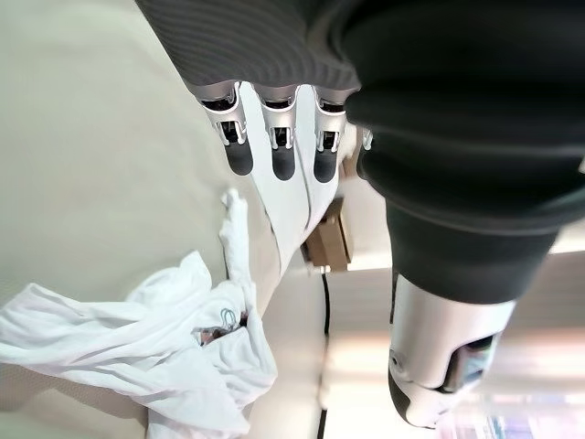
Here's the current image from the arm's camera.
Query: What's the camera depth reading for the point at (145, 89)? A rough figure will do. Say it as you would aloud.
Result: thirty-eight centimetres
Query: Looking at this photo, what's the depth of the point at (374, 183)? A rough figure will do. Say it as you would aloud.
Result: six centimetres
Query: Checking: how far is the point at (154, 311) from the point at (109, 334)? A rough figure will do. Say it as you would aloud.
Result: five centimetres
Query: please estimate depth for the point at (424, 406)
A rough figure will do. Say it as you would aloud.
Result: seven centimetres
